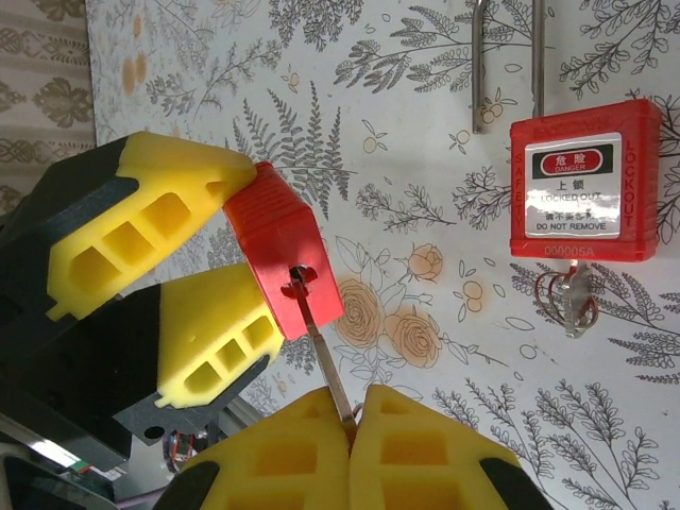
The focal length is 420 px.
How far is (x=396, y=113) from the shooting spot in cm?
19.4

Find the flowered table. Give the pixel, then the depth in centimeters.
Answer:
(404,128), 19.2 centimeters

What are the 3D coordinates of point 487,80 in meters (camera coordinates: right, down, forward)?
(0.056, -0.068, 0.161)

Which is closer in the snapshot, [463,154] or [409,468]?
[409,468]

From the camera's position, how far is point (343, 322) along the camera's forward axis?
0.784ft

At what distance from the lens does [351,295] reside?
9.12 inches

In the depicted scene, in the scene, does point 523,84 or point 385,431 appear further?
point 523,84

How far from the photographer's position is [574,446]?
0.504ft

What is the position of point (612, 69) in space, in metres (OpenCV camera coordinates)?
(0.086, -0.059, 0.131)

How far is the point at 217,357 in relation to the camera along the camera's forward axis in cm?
13.7

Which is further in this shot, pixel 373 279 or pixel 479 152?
pixel 373 279

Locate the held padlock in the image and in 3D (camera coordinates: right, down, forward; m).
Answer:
(282, 260), at (-0.016, 0.002, 0.108)

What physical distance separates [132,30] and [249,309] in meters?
0.417

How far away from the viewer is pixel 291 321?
11.9 cm

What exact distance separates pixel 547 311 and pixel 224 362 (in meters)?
0.119

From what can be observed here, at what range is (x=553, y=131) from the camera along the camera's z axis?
0.417 ft

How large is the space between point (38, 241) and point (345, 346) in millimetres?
171

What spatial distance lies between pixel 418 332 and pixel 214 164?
0.128 meters

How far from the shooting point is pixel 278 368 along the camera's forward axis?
0.966 feet
